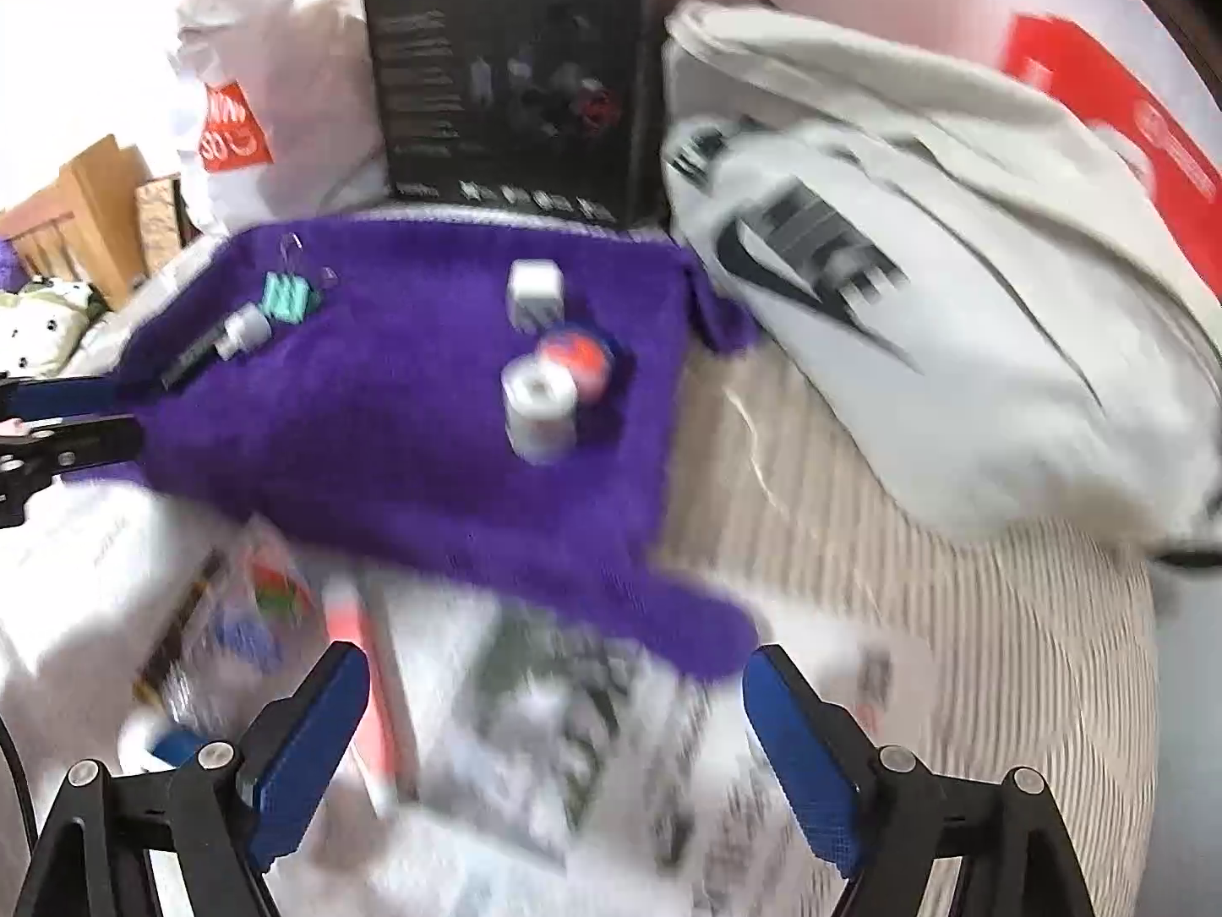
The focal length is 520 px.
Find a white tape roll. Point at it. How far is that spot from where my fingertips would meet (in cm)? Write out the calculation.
Where the fingertips would meet: pixel (561, 650), depth ~ 12.9 cm
White tape roll: pixel (538, 389), depth ~ 21.2 cm
Ahead = object depth - fingertip depth = 21.2 - 12.9 = 8.3 cm
Right of the fingertips ~ -0.9 cm
Down from the fingertips ~ -8.6 cm
Straight-line distance = sqrt(ahead**2 + right**2 + down**2) = sqrt(8.3**2 + (-0.9)**2 + (-8.6)**2) = 12.0 cm
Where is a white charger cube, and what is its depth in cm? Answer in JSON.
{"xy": [534, 282], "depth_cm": 25.7}
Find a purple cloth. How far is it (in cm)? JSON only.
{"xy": [360, 431], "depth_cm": 23.5}
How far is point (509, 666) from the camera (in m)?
0.181
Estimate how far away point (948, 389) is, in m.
0.161
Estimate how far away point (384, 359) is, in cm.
26.2
